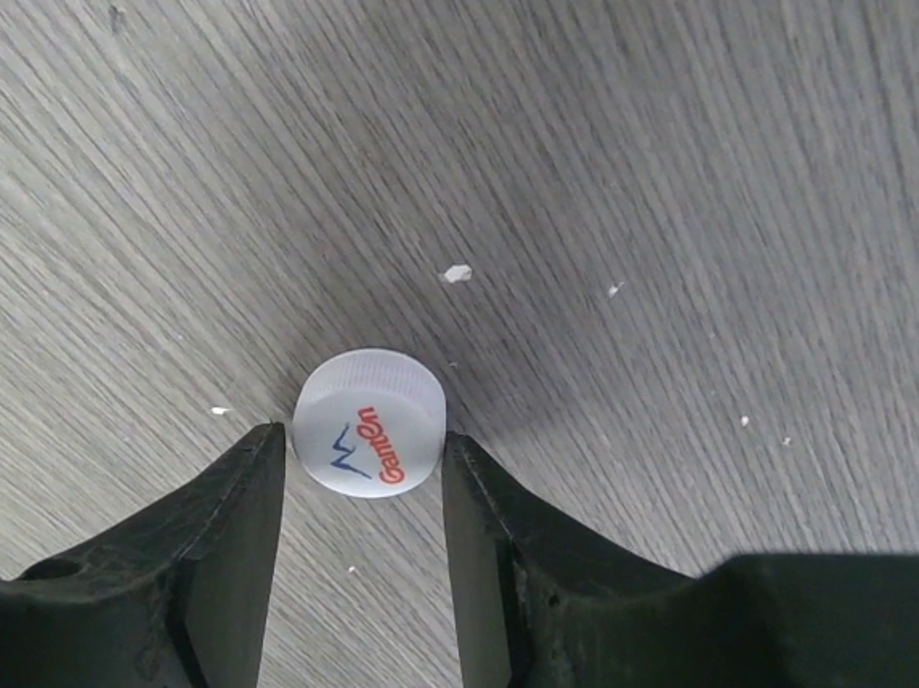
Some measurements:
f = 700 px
<question>Tell me the width of the white cap in the real world. I need it in millimeters. Reply in plain English.</question>
<answer>Something like 32 mm.</answer>
